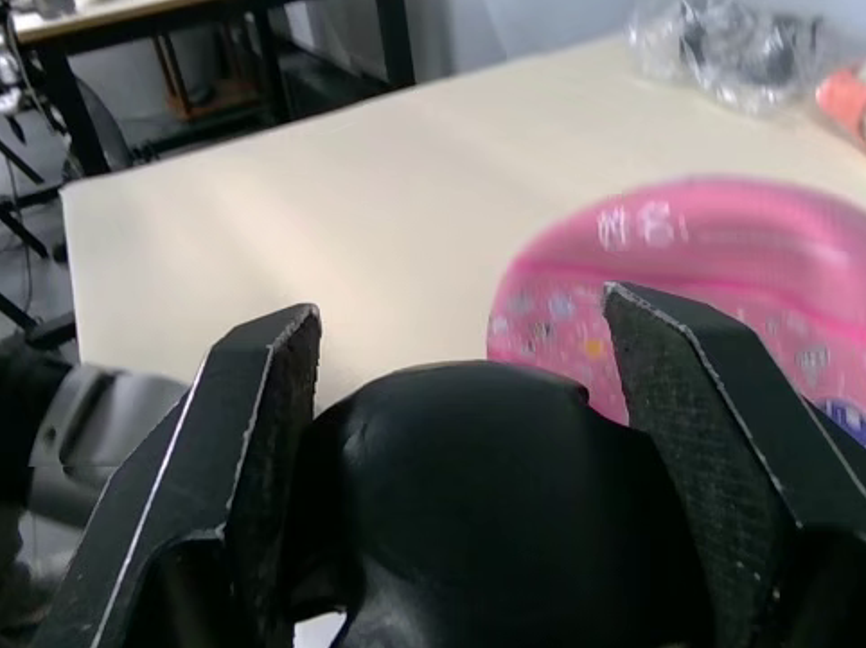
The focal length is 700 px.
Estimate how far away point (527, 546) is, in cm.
6.6
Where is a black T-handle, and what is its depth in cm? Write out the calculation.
Pixel: (493, 521)
Edge pixels: (320, 535), (689, 535)
Size in pixels = 689 - 320 = 369 px
Actual size ≈ 3.8 cm
Distance from the camera = focal length × actual size / size in pixels = 700 × 3.8 / 369 = 7.2 cm
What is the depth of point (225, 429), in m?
0.07
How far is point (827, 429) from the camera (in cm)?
6.2
